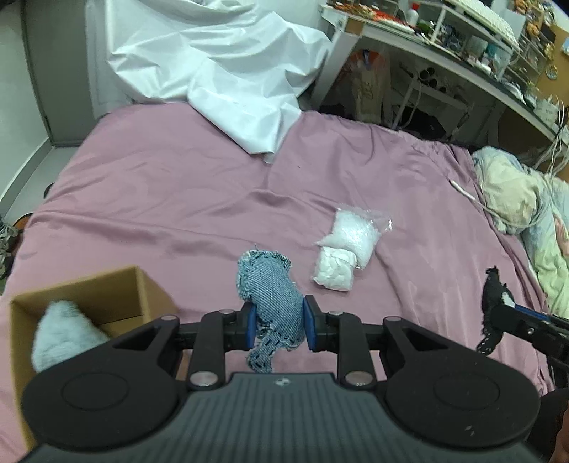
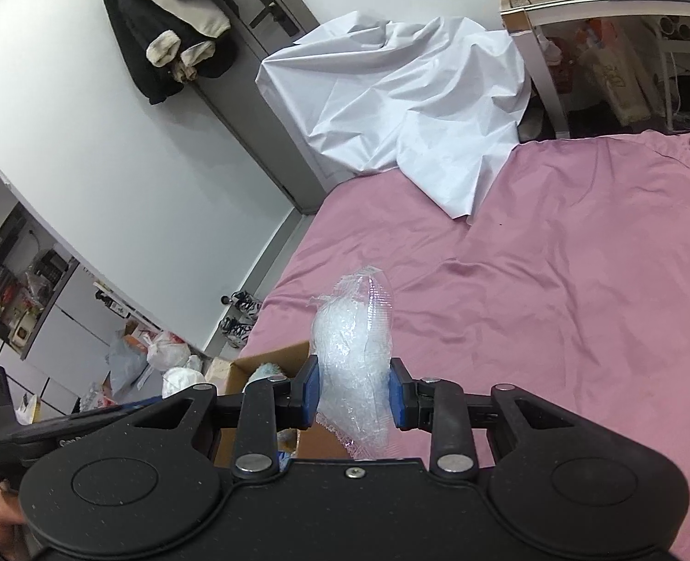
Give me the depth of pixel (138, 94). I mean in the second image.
It's about 1.198 m away.

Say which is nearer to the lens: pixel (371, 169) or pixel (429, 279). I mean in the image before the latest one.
Pixel (429, 279) is closest.

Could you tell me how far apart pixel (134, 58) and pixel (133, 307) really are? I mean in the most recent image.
Best guess: 1.145 m.

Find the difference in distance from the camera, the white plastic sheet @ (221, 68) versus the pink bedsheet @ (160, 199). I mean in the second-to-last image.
The white plastic sheet @ (221, 68) sits 0.189 m further back.

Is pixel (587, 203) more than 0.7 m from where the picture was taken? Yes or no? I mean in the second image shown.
no

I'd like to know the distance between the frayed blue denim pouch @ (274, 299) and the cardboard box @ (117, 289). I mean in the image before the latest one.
~0.151 m

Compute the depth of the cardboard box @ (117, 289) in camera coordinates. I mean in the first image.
It's 0.195 m away.

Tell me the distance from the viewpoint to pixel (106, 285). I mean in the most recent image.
1.420 m.

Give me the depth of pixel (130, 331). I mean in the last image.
I'd say 1.731 m.

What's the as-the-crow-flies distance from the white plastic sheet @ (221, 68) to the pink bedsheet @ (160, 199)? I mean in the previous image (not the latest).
Best guess: 0.404 m.

